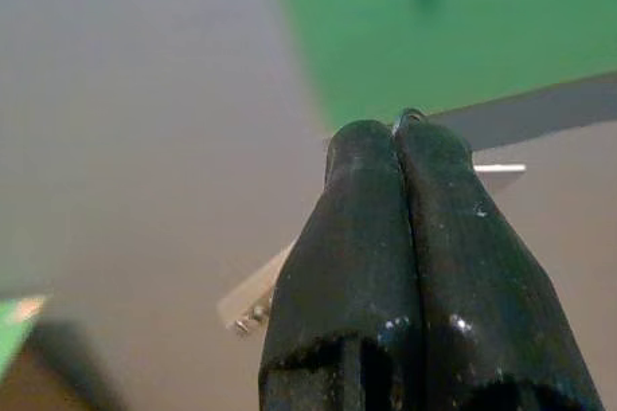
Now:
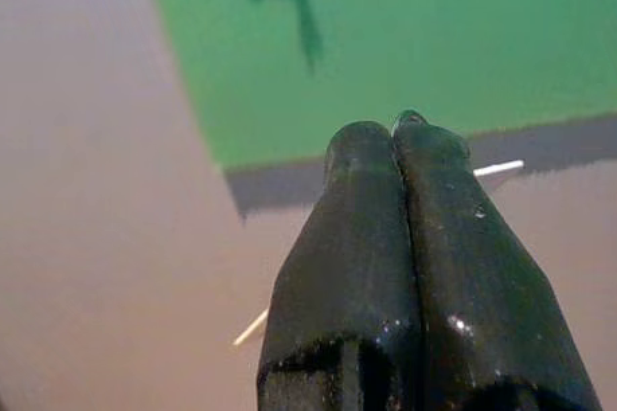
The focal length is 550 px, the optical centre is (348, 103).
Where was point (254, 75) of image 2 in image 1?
[367, 41]
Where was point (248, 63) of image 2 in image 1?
[360, 29]
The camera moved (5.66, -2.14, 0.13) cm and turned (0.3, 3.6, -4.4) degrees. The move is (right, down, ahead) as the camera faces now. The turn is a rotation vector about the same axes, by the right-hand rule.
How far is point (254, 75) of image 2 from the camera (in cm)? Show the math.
Same point in image 1: (367, 41)
Lens distortion: small
Corrected for the turn = (367, 41) rotated by (-0.3, -3.6, 4.4) degrees = (337, 44)
Shift in x = 337 - 254 = 83 px
Pixels from centre = 337 - 348 = -11 px
Depth = (focal length · move right - pixels from centre · move ahead) / shift = (550 · 5.66 - (-11) · 0.13) / 83 = (3113 - (-1.43)) / 83 = 3114.43 / 83 = 37.5 cm
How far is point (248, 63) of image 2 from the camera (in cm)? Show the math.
Same point in image 1: (360, 29)
Lens distortion: small
Corrected for the turn = (360, 29) rotated by (-0.3, -3.6, 4.4) degrees = (331, 32)
Shift in x = 331 - 248 = 83 px
Pixels from centre = 331 - 348 = -17 px
Depth = (focal length · move right - pixels from centre · move ahead) / shift = (550 · 5.66 - (-17) · 0.13) / 83 = (3113 - (-2.21)) / 83 = 3115.21 / 83 = 37.5 cm
